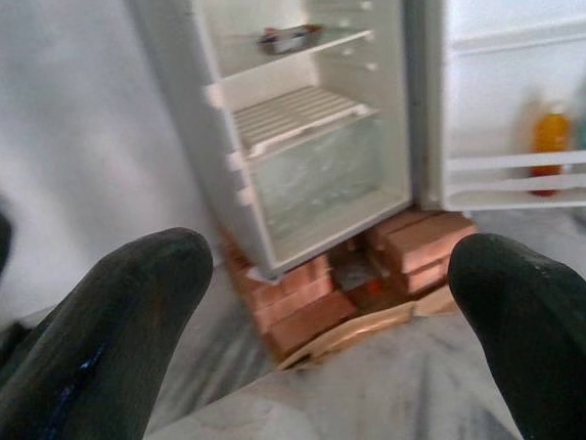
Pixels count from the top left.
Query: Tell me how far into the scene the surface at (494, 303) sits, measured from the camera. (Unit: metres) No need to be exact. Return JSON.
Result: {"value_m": 0.08}
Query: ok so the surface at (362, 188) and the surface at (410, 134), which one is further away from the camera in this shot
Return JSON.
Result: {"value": "surface at (362, 188)"}
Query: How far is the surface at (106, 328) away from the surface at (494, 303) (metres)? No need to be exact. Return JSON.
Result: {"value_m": 0.07}
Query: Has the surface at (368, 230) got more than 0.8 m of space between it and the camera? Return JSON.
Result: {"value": true}
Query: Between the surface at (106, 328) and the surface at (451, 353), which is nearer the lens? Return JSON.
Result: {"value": "surface at (106, 328)"}
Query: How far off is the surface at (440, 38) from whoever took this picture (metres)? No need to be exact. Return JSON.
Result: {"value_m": 0.72}
